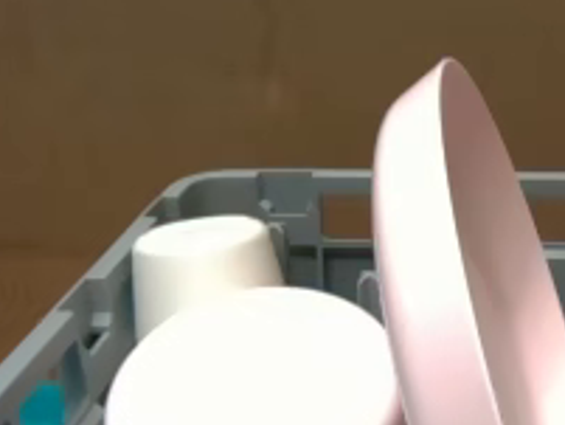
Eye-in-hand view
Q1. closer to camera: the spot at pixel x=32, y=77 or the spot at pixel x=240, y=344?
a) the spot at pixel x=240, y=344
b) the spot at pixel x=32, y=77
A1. a)

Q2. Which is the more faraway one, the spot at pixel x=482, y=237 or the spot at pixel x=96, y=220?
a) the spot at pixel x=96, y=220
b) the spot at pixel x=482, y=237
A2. a)

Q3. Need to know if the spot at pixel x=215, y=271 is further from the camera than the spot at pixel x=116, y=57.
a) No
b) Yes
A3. a)

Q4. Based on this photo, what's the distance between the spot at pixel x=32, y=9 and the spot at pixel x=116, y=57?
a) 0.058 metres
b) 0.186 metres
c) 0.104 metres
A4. a)

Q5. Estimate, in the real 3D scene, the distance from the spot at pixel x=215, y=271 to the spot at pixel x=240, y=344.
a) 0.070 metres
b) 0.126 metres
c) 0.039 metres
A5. a)

